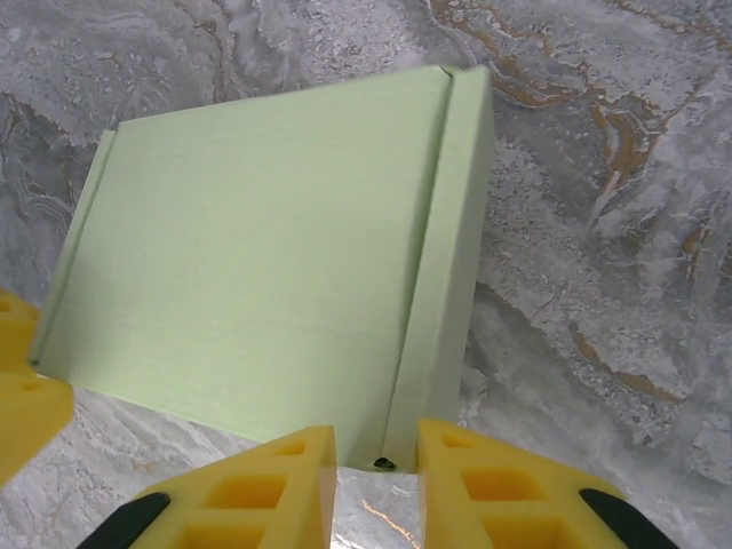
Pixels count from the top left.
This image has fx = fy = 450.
Looking at the wrist camera feed, what's the up/down separation between the paper box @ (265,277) and the gripper's pointing line?
=> up 1.8 cm
The gripper needs to line up with the paper box; what side-to-side move does that take?
=> left 2.9 cm
Does the TCP fall short of the paper box after 10 cm along its heading? Return a boolean.
=> false
